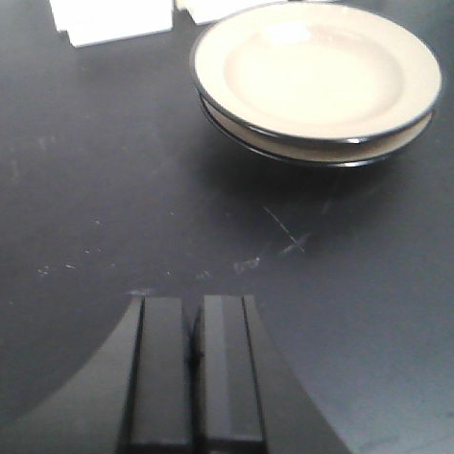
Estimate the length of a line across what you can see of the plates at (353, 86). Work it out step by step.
Actual size ~ 21.1 cm
Endpoints: (194, 77), (441, 92)
Size in pixels = sqrt((441 - 194)**2 + (92 - 77)**2) = 247 px
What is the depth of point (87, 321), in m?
0.356
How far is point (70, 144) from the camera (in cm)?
49.4
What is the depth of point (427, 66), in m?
0.438
